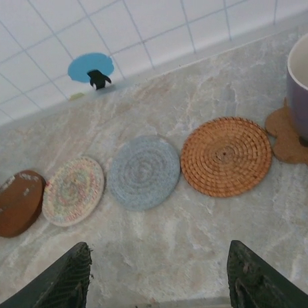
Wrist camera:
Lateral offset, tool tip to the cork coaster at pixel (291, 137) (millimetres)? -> 147 to the right
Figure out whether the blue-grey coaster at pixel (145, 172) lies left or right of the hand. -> left
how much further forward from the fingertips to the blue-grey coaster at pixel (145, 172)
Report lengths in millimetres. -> 230
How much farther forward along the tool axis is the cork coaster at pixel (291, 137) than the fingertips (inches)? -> 7.9
